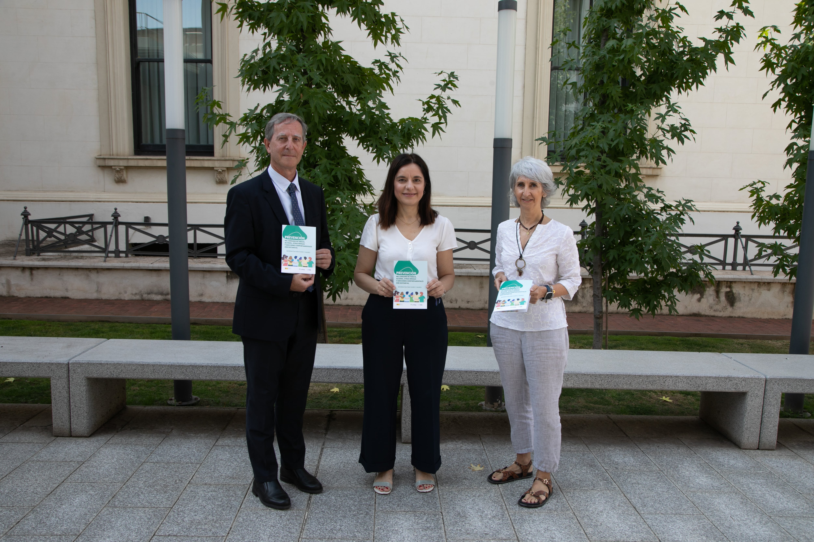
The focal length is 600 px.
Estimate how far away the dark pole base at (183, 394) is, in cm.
542.6
